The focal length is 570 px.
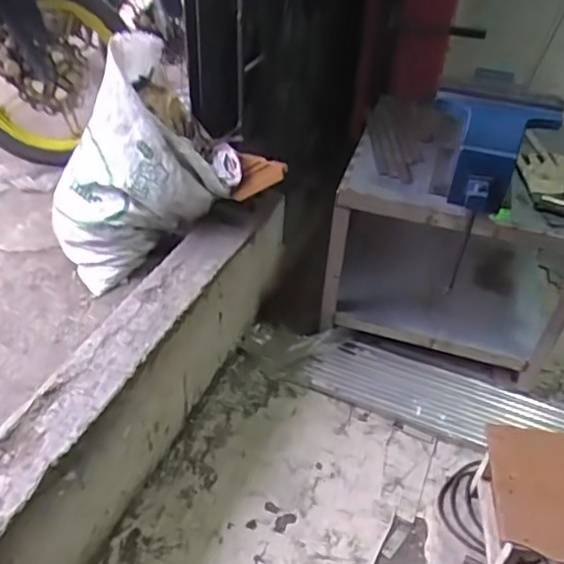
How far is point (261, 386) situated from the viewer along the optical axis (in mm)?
1578

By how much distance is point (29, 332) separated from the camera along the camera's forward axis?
136.1 cm

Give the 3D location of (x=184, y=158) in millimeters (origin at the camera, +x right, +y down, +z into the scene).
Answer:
(-234, -299, 1378)

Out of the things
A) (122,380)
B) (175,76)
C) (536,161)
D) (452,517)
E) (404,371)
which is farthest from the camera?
(175,76)

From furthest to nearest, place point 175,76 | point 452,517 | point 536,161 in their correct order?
1. point 175,76
2. point 536,161
3. point 452,517

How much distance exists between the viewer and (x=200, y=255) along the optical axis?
1.463m

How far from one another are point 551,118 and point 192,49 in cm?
80.8

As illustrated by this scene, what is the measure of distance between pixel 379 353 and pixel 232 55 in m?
0.918

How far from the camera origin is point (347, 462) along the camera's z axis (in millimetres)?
1431

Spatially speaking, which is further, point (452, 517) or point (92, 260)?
point (92, 260)

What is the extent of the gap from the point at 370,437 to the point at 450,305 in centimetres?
43.8

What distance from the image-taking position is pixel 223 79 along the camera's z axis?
1339 millimetres

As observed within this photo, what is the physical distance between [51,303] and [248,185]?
57.4 centimetres

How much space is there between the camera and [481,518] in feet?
4.281

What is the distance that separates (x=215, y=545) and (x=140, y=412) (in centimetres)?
34.2

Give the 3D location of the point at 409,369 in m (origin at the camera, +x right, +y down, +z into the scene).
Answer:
(0.369, 0.253, 1.656)

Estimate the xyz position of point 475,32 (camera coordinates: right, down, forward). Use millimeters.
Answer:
(581, -747, 1715)

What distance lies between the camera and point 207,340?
1488mm

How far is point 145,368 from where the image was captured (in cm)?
117.6

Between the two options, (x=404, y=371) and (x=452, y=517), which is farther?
(x=404, y=371)

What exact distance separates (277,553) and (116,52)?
1.173 meters

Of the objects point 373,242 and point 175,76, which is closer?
point 373,242

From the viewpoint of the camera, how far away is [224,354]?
1598mm
